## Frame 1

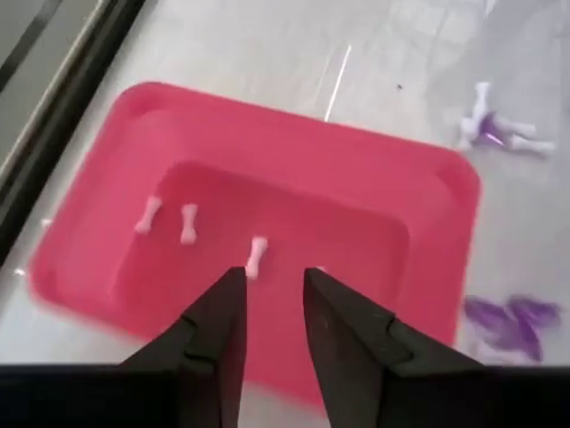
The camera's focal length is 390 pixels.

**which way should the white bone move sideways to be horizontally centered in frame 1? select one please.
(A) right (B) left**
A

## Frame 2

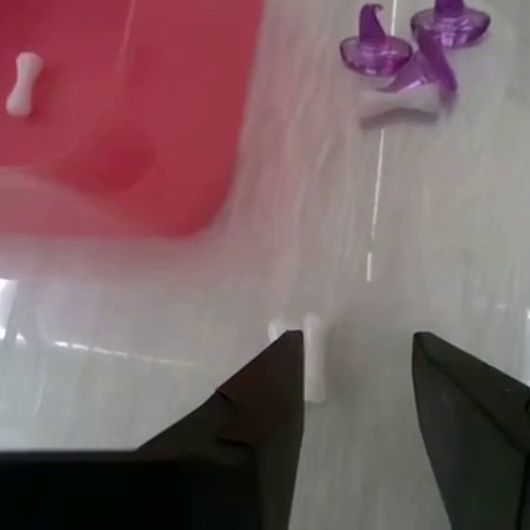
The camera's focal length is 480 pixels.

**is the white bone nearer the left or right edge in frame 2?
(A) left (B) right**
A

